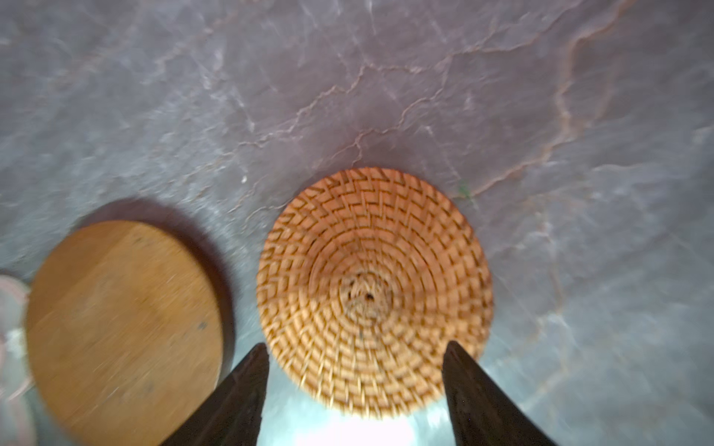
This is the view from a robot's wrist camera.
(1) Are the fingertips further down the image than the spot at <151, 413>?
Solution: No.
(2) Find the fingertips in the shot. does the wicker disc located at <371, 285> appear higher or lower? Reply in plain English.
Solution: In the shot, the wicker disc located at <371, 285> appears higher than the fingertips.
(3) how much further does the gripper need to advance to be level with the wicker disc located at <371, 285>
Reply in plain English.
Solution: The wicker disc located at <371, 285>: 1.1 inches.
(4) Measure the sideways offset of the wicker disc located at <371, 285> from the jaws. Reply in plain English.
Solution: Estimate: 0.3 inches right.
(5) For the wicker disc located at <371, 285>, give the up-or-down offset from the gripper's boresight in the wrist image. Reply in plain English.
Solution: Estimate: 0.4 inches up.
